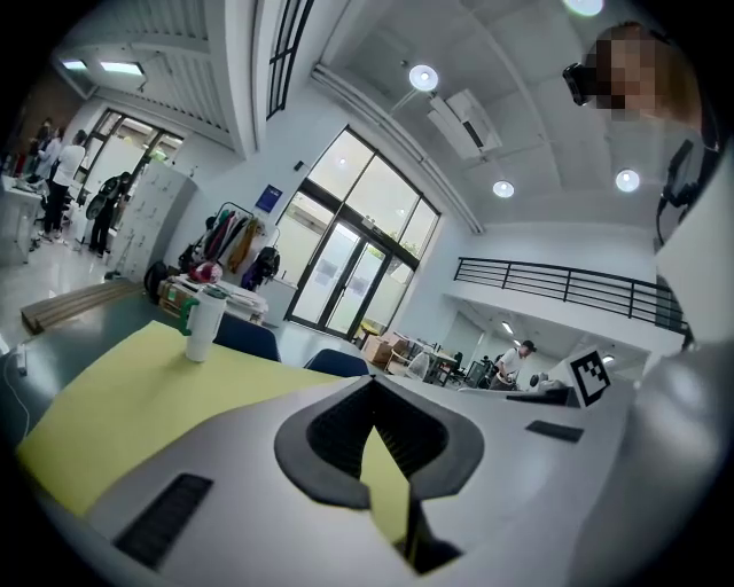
Pixel x=271, y=360 and pixel x=322, y=292 differ in depth, and the closer of them is pixel x=271, y=360.
The range from the camera to pixel x=265, y=391 is forty-six centimetres.
The distance between the lens and pixel x=302, y=216 is three hundred twenty-two centimetres.
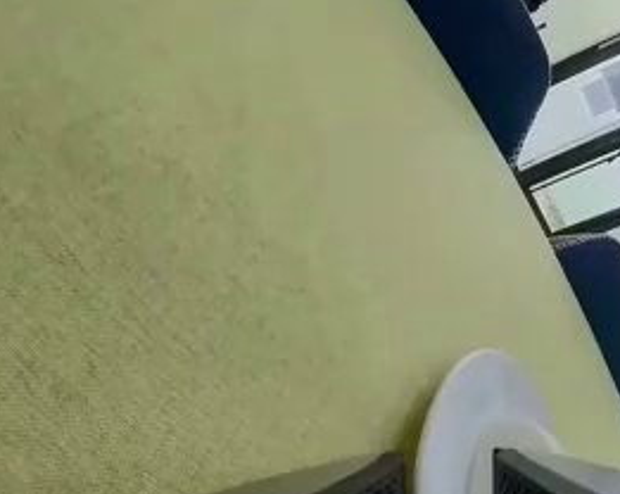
Pixel x=509, y=281 and pixel x=290, y=279 differ in depth, and the closer of them is pixel x=290, y=279.
The range from the camera to pixel x=257, y=226 is twelve centimetres.
The distance between the lens and pixel x=300, y=153 is fourteen centimetres.
